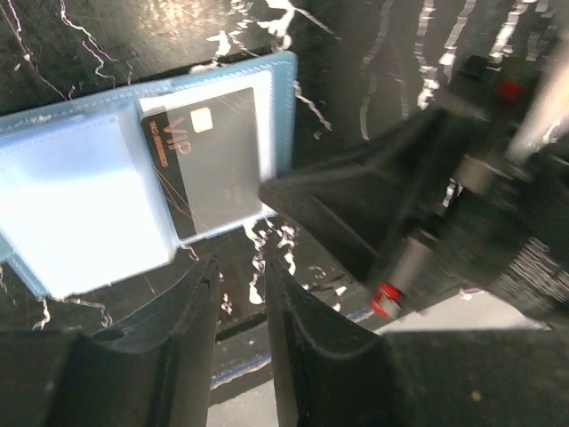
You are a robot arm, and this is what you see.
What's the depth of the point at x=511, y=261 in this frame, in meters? I'd estimate 0.140 meters.
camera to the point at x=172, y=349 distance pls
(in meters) The point at x=172, y=349 sits about 0.061 meters away.
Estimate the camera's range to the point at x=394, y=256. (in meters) I'd estimate 0.161 meters.
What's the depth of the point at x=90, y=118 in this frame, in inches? Depth: 5.8 inches.
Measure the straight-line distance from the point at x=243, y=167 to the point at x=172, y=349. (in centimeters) Just about 15.1 centimeters.
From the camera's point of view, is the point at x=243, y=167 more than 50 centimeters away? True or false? False.
